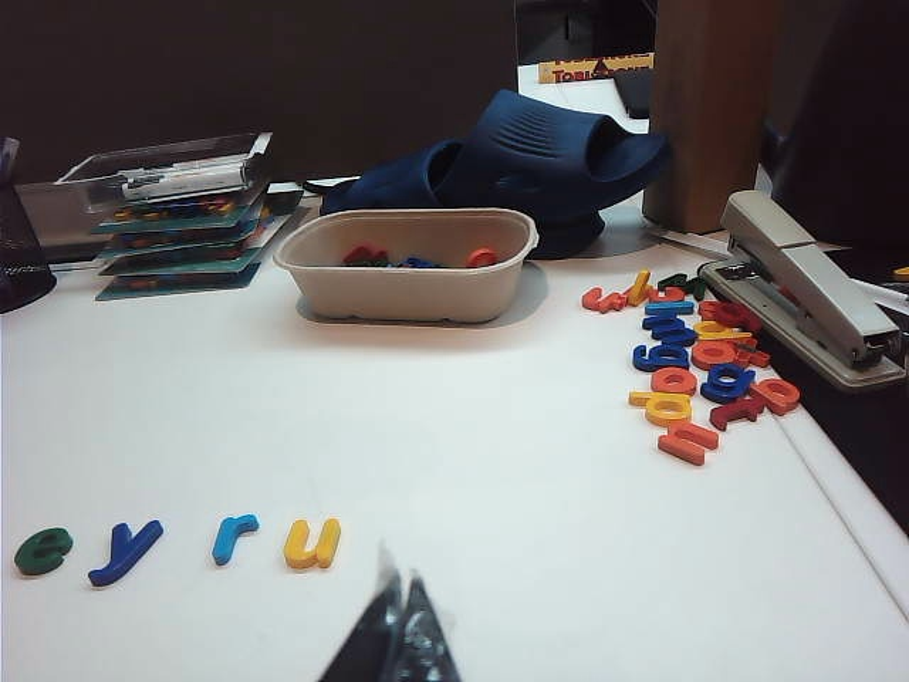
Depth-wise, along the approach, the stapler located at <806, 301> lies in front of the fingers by 277 mm.
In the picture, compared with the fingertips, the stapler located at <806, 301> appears higher.
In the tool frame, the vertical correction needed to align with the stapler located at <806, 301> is 98 mm down.
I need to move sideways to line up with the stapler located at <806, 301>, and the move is 204 mm right.
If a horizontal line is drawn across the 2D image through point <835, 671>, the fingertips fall above it.
